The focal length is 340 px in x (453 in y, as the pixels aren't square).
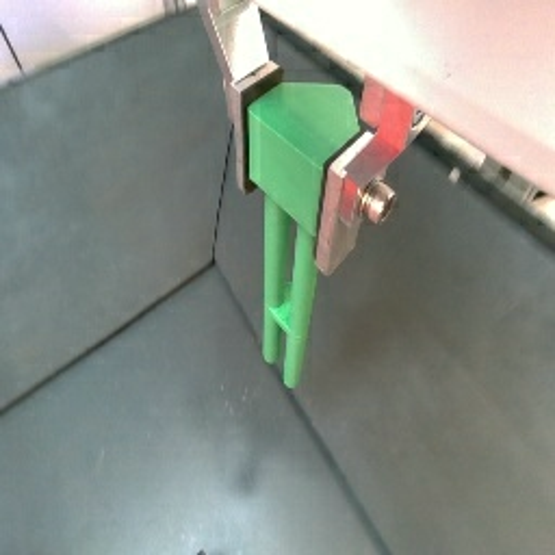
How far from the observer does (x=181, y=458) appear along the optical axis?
315 millimetres

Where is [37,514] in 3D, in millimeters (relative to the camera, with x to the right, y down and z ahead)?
(-207, 157, 299)

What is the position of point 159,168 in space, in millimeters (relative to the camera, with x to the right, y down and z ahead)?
(-125, -94, 380)

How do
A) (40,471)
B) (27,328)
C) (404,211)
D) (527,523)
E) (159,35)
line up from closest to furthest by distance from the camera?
(527,523) → (404,211) → (40,471) → (27,328) → (159,35)

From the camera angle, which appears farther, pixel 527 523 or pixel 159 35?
pixel 159 35

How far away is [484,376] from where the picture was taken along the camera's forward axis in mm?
232

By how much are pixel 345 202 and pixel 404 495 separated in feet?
0.725

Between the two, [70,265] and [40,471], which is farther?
[70,265]

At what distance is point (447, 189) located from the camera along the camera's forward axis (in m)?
0.254

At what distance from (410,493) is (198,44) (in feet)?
1.300

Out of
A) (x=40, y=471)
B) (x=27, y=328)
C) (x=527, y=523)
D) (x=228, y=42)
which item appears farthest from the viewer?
(x=27, y=328)

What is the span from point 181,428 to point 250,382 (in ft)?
0.245

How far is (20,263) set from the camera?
1.100 feet

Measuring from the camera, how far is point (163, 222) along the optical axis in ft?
1.268

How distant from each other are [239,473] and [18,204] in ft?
0.951

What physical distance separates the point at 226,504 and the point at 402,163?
0.864ft

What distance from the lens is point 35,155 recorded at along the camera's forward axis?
13.12 inches

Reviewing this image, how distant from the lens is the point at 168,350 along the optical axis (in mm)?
368

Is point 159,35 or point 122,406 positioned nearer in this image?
point 122,406

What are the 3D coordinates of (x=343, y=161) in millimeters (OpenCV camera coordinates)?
(23, -28, 108)

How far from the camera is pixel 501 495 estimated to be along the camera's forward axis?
0.730 ft

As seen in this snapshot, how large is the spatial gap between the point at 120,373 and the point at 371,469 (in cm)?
25.9

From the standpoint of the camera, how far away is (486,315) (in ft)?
0.768
